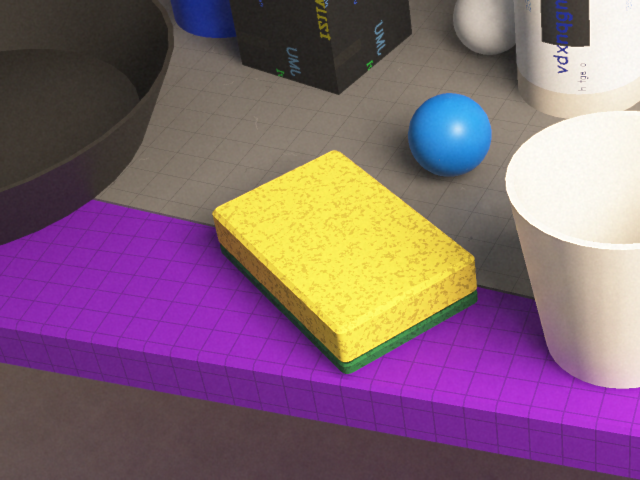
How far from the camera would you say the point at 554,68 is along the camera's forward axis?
25.30 inches

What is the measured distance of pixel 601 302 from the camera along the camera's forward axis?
1.564 feet

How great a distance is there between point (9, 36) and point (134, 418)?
0.674 m

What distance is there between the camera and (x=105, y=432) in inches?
53.95

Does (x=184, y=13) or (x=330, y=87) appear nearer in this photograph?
(x=330, y=87)

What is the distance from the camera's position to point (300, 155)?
665 mm

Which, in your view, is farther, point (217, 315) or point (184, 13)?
point (184, 13)

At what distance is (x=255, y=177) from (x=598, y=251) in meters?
0.240

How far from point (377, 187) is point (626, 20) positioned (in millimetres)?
148

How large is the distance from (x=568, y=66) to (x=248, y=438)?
2.556 feet

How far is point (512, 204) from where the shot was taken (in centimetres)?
48.1

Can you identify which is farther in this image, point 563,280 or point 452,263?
point 452,263

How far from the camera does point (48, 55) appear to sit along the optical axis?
77.1cm

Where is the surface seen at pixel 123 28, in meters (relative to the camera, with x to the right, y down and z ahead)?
(-0.111, -0.120, 0.743)

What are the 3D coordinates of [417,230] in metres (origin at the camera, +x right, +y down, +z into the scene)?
(0.042, -0.004, 0.565)

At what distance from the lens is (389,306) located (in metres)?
0.532

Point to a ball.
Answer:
(449, 134)

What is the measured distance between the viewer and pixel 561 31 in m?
0.627
